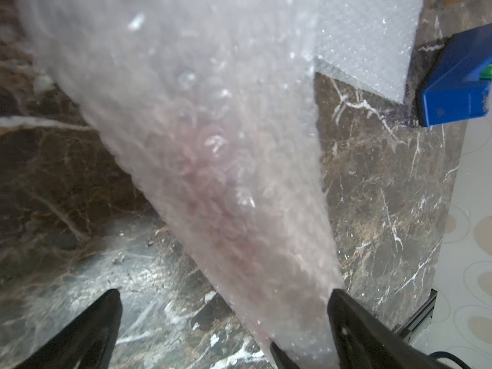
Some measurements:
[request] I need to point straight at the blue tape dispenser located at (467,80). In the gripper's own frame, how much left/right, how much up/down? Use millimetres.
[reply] 325 mm right, 80 mm up
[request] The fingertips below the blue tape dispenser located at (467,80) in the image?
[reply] yes
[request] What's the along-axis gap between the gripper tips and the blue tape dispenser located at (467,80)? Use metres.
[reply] 0.240 m
